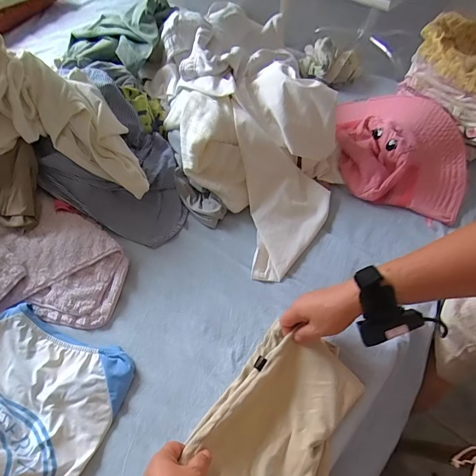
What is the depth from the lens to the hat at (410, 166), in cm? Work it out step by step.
Edge pixels: (401, 90), (401, 208)
Real size across the view ≈ 21.9 cm
Size in pixels = 208 − 90 = 118 px
Focal length ≈ 350 px
Depth = focal length × real size ÷ size in pixels = 350 × 21.9 ÷ 118 = 65.0 cm
